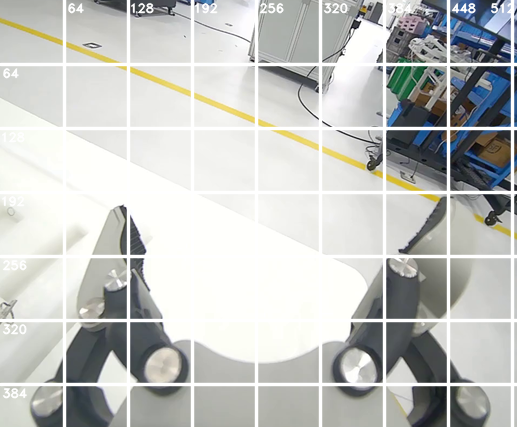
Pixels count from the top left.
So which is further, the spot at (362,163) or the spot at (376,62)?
The spot at (376,62)

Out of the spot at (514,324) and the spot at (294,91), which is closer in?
The spot at (514,324)

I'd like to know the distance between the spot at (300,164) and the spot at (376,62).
15.4 ft

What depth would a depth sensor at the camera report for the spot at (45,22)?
7.9 ft

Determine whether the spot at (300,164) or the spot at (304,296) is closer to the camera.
The spot at (304,296)

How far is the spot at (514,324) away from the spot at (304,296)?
5.0 ft

